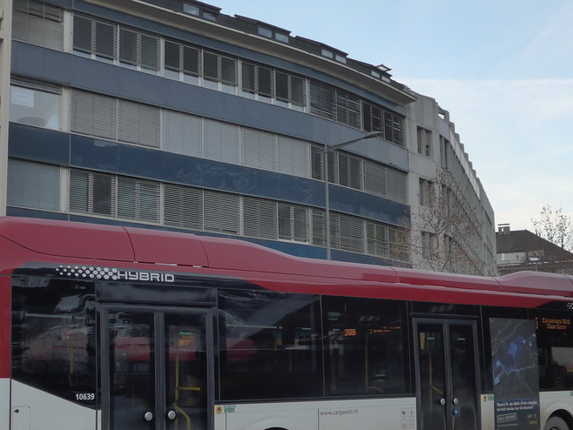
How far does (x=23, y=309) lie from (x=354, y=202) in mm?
32430

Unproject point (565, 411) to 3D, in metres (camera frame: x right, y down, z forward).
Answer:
(4.76, 3.35, 14.62)

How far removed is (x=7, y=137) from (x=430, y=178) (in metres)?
24.4

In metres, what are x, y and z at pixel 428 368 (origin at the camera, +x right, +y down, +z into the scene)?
(2.05, 2.21, 12.32)

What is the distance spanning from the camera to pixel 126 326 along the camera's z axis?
30.2ft

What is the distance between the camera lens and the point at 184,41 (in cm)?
3480

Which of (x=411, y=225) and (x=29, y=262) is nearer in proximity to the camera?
(x=29, y=262)

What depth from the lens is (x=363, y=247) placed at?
40.7 metres

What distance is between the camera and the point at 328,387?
432 inches

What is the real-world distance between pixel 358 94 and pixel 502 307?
29518mm

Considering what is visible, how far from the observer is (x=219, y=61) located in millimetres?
35948

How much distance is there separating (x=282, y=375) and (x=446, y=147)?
42447 millimetres

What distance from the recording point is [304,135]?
1513 inches

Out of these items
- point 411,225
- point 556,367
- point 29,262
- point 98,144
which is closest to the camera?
point 29,262

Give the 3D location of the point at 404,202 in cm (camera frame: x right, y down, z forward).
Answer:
(603, -62, 4445)

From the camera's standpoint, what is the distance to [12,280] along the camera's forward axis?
847cm

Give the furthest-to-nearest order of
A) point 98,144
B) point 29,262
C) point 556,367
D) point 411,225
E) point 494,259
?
point 494,259 → point 411,225 → point 98,144 → point 556,367 → point 29,262

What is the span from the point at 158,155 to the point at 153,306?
23.9 meters

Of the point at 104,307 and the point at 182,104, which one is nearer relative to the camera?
the point at 104,307

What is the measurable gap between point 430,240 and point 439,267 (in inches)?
86.6

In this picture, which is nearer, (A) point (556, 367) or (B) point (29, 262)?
(B) point (29, 262)

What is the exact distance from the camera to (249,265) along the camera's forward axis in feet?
34.7

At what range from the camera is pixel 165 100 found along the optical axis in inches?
1319
